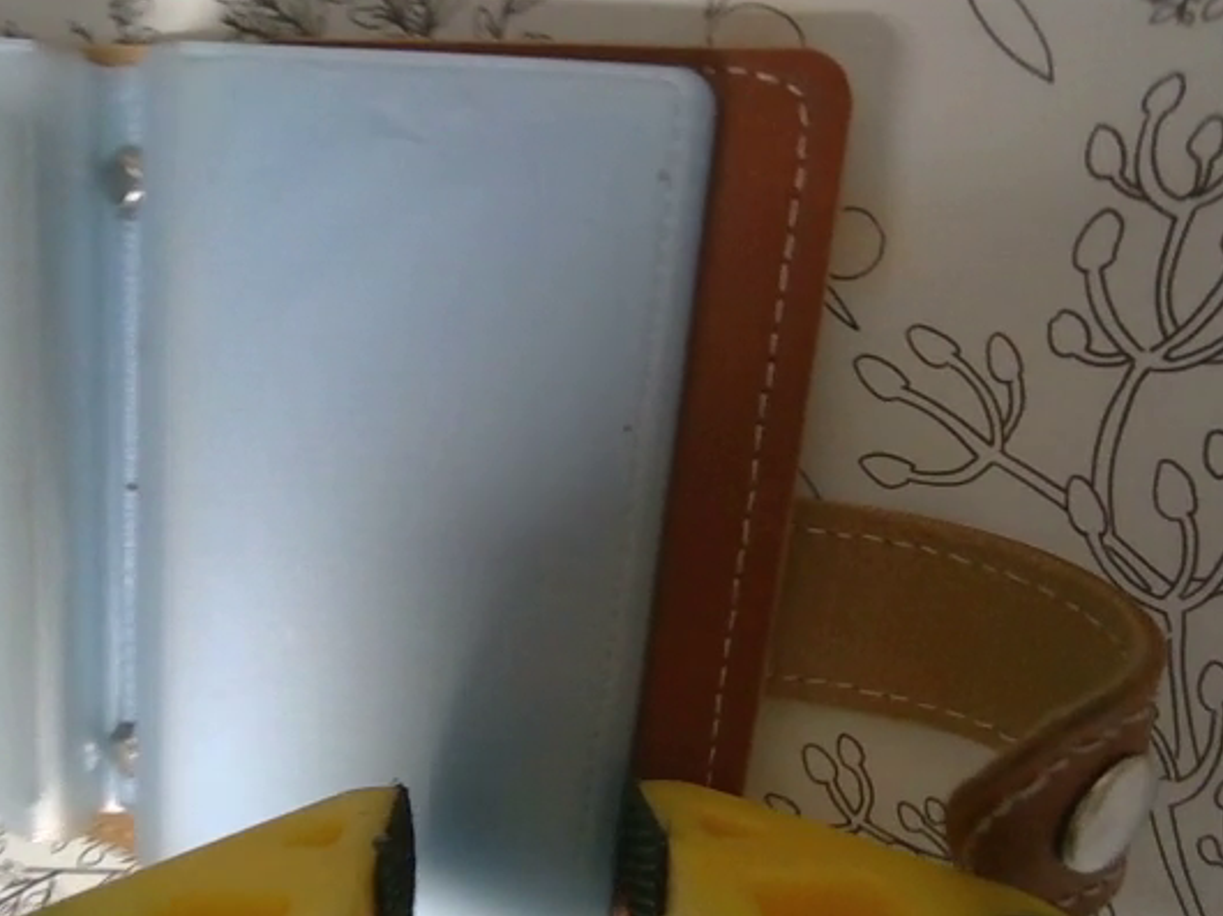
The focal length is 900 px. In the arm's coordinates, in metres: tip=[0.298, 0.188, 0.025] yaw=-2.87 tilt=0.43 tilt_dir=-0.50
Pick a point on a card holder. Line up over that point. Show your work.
Card holder: pixel (769, 344)
Spot straight below the gripper: (530, 809)
Offset right in the picture ~ 0.023 m
Offset up in the picture ~ 0.049 m
Picture right, in the arm's axes = (cos(yaw), sin(yaw)) = (cos(-2.87), sin(-2.87)) = (-0.963, -0.268)
Picture up, in the arm's axes = (-sin(yaw), cos(yaw)) = (0.268, -0.963)
Move = offset right * picture right + offset up * picture up = 0.023 * (-0.963, -0.268) + 0.049 * (0.268, -0.963) = (-0.009, -0.053) m
Target = tip + move = (0.298, 0.188) + (-0.009, -0.053) = (0.289, 0.135) m
Distance to move = sqrt((-0.009)**2 + (-0.053)**2) = 0.054 m
Lined up before moving (within 0.02 m)? 0.054 >= 0.02, so no
